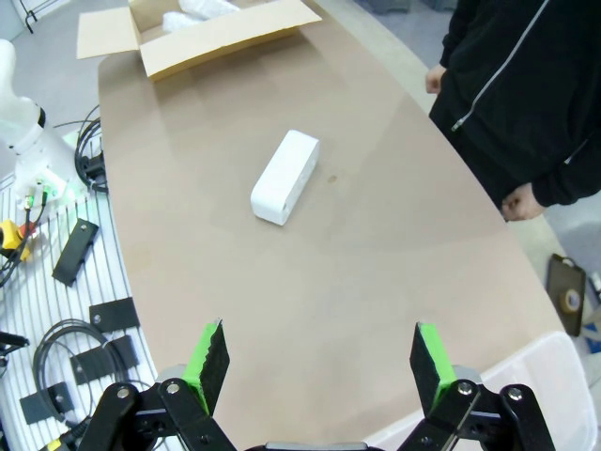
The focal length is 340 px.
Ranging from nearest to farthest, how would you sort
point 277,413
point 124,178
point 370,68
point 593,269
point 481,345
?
point 277,413 → point 481,345 → point 124,178 → point 370,68 → point 593,269

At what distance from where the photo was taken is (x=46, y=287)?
1.983 feet

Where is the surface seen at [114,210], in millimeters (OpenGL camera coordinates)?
(-315, 37, -518)

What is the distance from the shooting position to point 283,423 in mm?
397

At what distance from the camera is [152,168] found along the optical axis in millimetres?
552

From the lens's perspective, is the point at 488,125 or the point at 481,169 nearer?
the point at 488,125

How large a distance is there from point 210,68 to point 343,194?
40.8 centimetres

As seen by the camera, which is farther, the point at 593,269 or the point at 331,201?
the point at 593,269

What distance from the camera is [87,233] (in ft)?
2.109

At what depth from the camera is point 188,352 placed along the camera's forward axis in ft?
1.415

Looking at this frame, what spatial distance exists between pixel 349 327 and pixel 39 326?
0.650 meters

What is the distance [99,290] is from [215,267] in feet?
1.061

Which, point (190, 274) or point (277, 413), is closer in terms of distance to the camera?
point (277, 413)

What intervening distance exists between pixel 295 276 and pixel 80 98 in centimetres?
221.3

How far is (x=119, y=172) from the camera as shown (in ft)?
1.805

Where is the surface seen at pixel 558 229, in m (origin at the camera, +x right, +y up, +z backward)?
(1.419, 0.016, -1.505)

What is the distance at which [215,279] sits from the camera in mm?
474

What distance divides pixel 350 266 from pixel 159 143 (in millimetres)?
402

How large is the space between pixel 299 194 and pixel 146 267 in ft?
0.844

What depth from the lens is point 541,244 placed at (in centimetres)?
146.2

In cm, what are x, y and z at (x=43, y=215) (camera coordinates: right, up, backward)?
(-62.1, 4.1, -66.0)

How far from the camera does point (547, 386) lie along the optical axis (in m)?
0.380

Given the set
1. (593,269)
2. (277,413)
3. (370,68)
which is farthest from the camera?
(593,269)
